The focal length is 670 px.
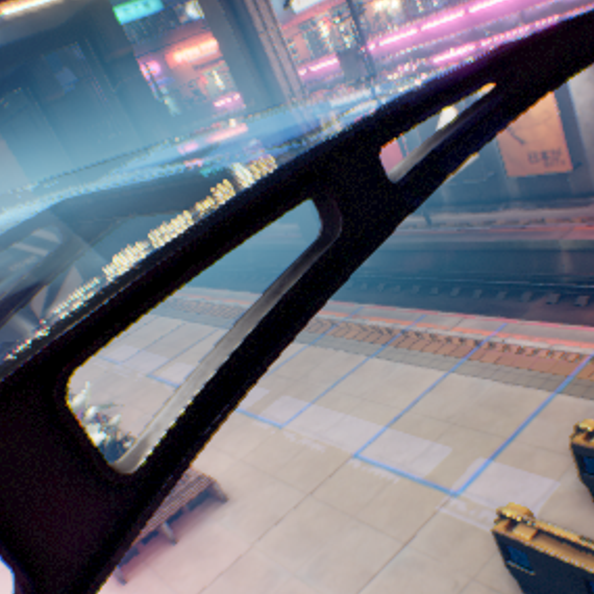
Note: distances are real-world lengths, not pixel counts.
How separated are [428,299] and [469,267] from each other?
6.29 feet

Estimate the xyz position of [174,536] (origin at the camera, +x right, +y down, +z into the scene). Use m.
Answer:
(-2.50, 5.07, 14.09)

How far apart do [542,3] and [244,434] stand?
50.5 feet

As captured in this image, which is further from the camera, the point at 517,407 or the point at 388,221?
the point at 517,407

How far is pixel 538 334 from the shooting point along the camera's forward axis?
15.4m

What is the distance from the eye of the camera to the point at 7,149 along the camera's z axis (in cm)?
3199

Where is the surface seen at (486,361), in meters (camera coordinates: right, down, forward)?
(4.54, 1.56, 15.28)

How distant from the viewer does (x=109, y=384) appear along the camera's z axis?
991 inches

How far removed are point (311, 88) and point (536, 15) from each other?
11962 millimetres

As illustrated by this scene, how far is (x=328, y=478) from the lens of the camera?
45.3 feet

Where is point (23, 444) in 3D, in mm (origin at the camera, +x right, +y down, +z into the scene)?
(-1479, 833, 3843)

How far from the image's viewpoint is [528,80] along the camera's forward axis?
5.94 meters

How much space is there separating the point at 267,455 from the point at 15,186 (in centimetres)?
2203

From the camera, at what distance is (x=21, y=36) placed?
35572 mm

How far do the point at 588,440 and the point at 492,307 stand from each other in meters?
11.3

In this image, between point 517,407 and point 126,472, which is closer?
point 126,472

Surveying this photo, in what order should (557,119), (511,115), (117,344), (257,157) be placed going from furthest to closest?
1. (257,157)
2. (117,344)
3. (557,119)
4. (511,115)

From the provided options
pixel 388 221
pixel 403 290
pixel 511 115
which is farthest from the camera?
pixel 403 290

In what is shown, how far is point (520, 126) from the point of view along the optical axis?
2152 centimetres

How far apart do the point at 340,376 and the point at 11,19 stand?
26899mm

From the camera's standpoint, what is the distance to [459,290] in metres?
22.4

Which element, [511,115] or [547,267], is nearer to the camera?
[511,115]

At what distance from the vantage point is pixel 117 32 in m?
38.6
